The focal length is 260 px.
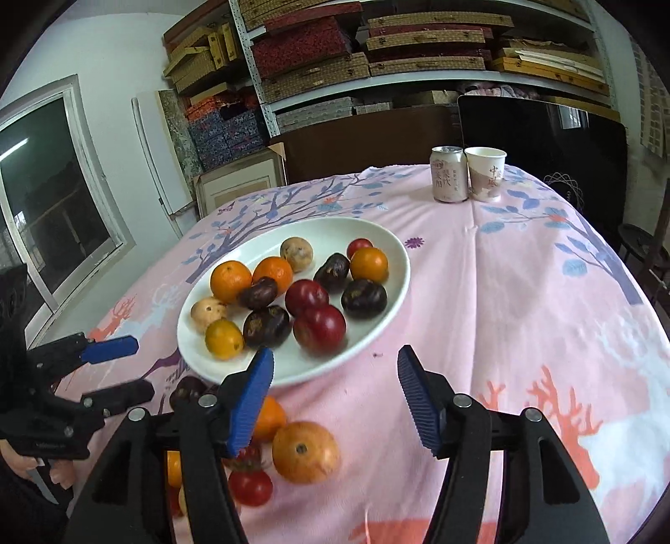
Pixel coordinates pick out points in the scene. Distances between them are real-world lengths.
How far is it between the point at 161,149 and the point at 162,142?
0.043m

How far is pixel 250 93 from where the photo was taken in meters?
1.247

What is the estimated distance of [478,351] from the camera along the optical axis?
0.173 meters

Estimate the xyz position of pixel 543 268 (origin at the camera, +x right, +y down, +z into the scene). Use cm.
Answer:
(21.6, -1.7, 20.5)

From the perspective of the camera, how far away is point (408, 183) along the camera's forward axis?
0.489m

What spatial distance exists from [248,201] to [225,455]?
0.690 metres

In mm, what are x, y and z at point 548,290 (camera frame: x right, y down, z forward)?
(202, 5, 185)

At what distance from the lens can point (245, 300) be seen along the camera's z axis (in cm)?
23.2

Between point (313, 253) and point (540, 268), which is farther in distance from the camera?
point (313, 253)

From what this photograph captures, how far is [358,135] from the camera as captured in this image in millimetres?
1054

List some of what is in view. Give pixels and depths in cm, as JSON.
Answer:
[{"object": "paper cup", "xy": [486, 174], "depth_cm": 33.0}, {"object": "white plate", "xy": [394, 310], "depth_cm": 19.0}, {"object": "drink can", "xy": [449, 174], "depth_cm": 35.9}, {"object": "tomato", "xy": [250, 488], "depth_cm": 11.5}, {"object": "pale orange fruit", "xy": [305, 452], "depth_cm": 12.8}]

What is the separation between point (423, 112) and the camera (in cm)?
90.6

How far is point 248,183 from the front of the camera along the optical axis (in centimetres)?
126.8

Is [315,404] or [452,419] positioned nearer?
[452,419]

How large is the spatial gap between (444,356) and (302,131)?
126.5 cm

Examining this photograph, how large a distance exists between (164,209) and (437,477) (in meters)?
1.669

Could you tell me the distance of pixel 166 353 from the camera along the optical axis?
26.2cm

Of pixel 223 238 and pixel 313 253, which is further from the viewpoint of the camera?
pixel 223 238
